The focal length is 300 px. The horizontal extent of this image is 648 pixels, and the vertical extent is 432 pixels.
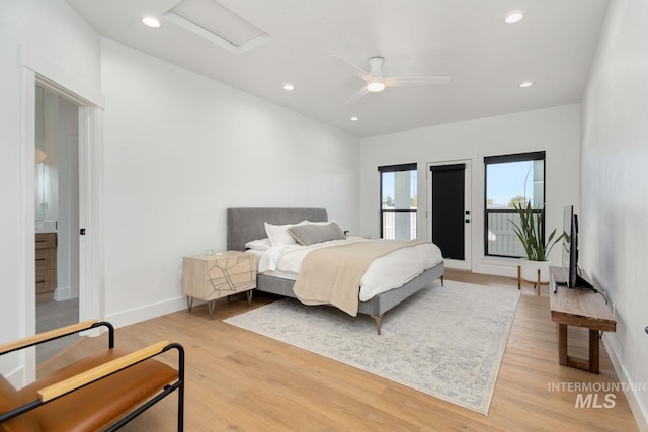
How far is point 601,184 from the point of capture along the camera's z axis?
2.64 m

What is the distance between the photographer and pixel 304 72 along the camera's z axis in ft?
11.8

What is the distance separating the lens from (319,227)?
4375mm

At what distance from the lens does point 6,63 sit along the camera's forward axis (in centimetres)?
183

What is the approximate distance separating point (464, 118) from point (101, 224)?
5587 millimetres

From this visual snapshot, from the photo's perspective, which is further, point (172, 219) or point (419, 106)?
point (419, 106)

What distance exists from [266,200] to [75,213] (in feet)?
8.12

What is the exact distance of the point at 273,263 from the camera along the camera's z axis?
3510 millimetres

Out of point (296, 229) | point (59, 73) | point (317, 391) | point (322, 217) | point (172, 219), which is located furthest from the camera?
point (322, 217)

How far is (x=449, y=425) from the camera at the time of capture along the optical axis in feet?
5.28

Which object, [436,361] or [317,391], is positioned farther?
[436,361]

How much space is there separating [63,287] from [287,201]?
3.16 metres

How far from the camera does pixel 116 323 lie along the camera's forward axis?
2.94 m

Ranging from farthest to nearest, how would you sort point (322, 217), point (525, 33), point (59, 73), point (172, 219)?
point (322, 217) > point (172, 219) > point (525, 33) > point (59, 73)

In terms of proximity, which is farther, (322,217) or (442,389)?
(322,217)

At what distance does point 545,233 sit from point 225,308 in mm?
5049

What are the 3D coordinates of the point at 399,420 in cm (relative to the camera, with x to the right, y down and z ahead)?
(41, 112, 165)

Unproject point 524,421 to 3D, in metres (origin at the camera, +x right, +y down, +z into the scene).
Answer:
(1.09, 1.11, 1.63)

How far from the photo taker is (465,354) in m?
2.39

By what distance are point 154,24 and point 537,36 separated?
3500 millimetres

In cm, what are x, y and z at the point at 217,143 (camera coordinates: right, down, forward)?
(-137, -94, 388)

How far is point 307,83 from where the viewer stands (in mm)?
3936

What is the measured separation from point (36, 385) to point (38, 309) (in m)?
2.97
